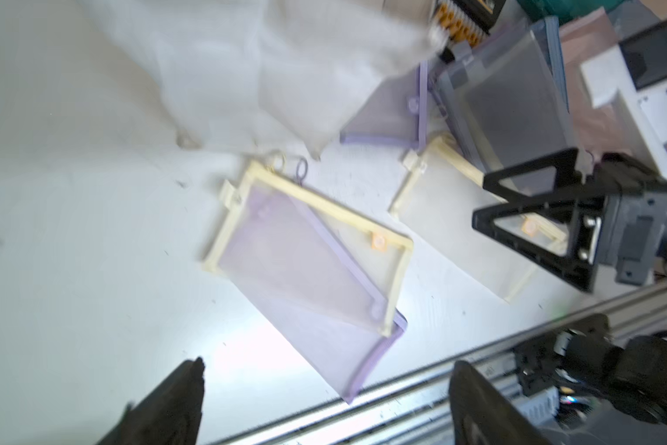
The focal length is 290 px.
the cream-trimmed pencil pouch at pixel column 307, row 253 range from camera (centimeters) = 34.7
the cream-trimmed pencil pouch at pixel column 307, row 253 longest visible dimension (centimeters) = 22.9
